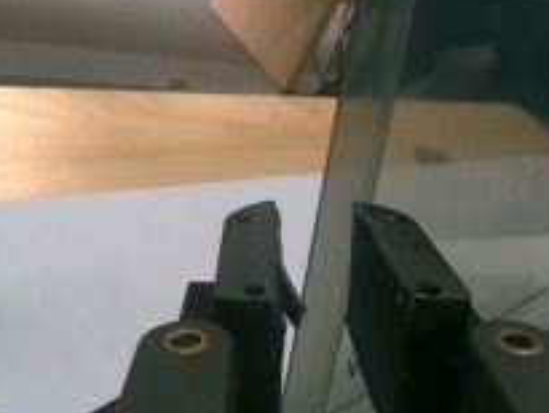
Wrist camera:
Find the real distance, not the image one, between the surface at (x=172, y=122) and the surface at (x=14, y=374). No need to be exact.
202 millimeters
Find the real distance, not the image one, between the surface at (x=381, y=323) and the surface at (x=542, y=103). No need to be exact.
131 millimeters
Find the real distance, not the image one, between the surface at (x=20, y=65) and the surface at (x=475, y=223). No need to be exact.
1533 millimeters
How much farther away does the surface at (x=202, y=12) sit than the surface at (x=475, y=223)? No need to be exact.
2019 millimeters
